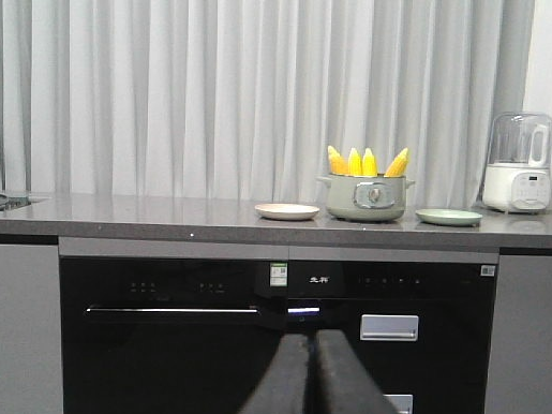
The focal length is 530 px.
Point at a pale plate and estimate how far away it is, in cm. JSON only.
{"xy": [443, 217], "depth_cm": 155.7}
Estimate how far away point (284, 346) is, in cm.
11.0
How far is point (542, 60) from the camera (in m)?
2.026
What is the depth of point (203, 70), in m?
1.927
